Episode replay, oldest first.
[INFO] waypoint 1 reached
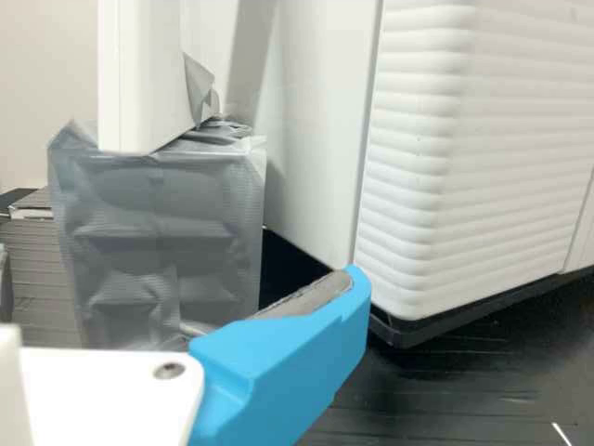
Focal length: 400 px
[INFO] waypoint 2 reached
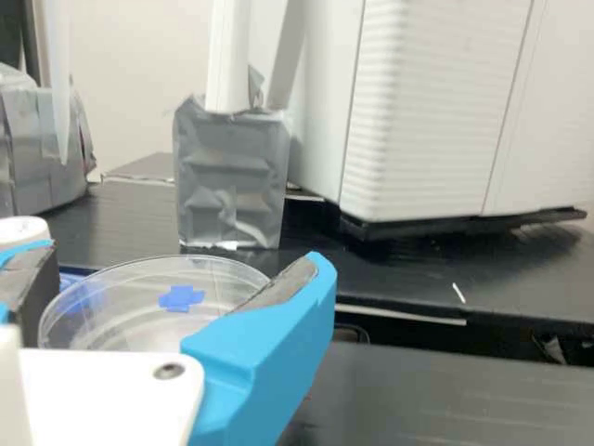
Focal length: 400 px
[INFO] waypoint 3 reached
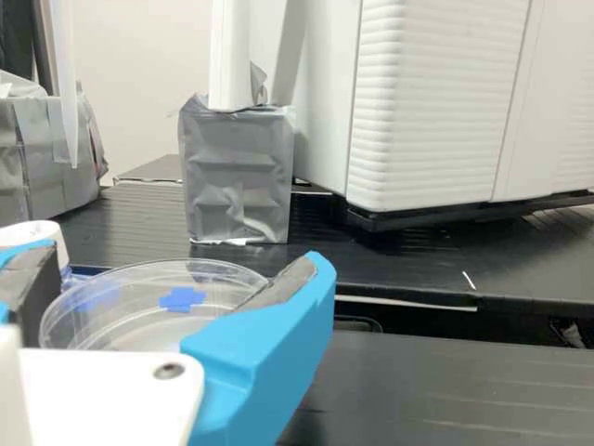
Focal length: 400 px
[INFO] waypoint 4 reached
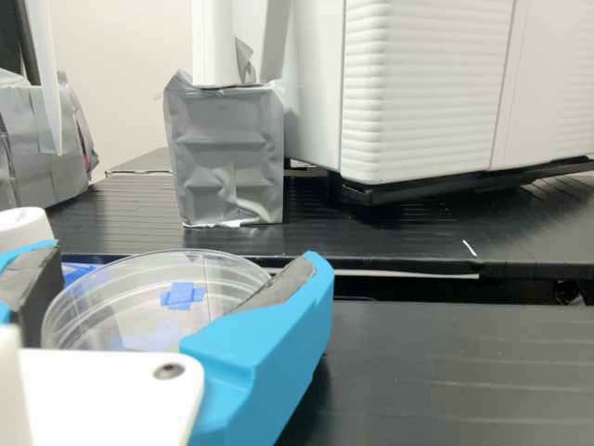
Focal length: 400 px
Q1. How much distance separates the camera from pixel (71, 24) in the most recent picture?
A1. The image puts pixel (71, 24) in the most recent picture at a depth of 0.990 meters.

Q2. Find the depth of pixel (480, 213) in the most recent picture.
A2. Relative to the camera, pixel (480, 213) in the most recent picture sits at a depth of 0.358 meters.

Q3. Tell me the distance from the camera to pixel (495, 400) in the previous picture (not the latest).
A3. The camera sees pixel (495, 400) in the previous picture (not the latest) at a depth of 0.168 meters.

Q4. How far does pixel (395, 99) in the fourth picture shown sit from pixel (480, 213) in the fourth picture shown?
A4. Straight-line distance, pixel (480, 213) in the fourth picture shown to pixel (395, 99) in the fourth picture shown: 0.136 meters.

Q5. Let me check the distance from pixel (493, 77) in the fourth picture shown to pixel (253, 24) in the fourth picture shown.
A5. The vector from pixel (493, 77) in the fourth picture shown to pixel (253, 24) in the fourth picture shown has a length of 0.256 meters.

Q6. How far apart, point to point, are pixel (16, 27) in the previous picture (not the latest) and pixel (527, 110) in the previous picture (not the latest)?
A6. From pixel (16, 27) in the previous picture (not the latest) to pixel (527, 110) in the previous picture (not the latest) it is 1.345 meters.

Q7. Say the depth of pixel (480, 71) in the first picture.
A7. Pixel (480, 71) in the first picture is at a depth of 0.154 meters.

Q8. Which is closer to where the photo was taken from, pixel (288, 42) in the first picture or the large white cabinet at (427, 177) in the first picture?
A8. The nearer to the camera, of pixel (288, 42) in the first picture and the large white cabinet at (427, 177) in the first picture, is the large white cabinet at (427, 177) in the first picture.

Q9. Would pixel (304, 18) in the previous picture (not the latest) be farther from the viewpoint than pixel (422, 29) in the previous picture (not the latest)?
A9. Yes

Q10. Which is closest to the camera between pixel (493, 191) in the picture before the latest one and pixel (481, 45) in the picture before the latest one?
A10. Looking at pixel (493, 191) in the picture before the latest one and pixel (481, 45) in the picture before the latest one, what sits nearer the lens is pixel (481, 45) in the picture before the latest one.

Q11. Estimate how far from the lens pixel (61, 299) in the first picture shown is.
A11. The image puts pixel (61, 299) in the first picture shown at a depth of 0.273 meters.

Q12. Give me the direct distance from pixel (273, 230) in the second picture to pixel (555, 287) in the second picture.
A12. A string stretched from pixel (273, 230) in the second picture to pixel (555, 287) in the second picture would measure 0.230 meters.

